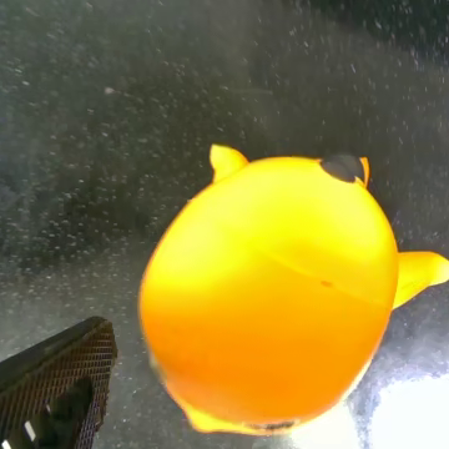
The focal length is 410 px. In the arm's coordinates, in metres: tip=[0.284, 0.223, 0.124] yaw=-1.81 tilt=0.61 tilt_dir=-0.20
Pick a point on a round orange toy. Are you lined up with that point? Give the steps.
Round orange toy: pixel (268, 299)
Where the gripper would land if lowered vertically: (284, 374)
Offset right in the image ≈ -0.001 m
Offset up in the image ≈ 0.018 m
Image right, in the arm's axes = (cos(yaw), sin(yaw)) = (cos(-1.81), sin(-1.81)) = (-0.237, -0.972)
Image up, in the arm's axes = (-sin(yaw), cos(yaw)) = (0.972, -0.237)
Move = offset right × image right + offset up × image up = -0.001 × (-0.237, -0.972) + 0.018 × (0.972, -0.237) = (0.018, -0.003) m
Target = tip + move = (0.284, 0.223) + (0.018, -0.003) = (0.302, 0.220) m
Length of the move = √(0.018² + (-0.003)²) = 0.018 m
Lined up (within 0.02 m)? 0.018 < 0.02, so yes
